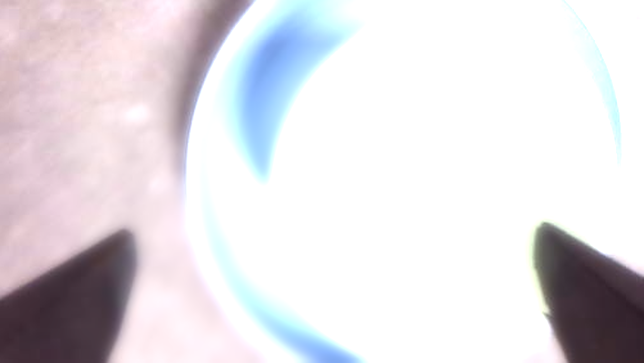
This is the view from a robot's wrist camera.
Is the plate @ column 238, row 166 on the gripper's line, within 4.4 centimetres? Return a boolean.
false
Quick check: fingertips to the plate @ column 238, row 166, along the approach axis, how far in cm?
About 11.7 centimetres.
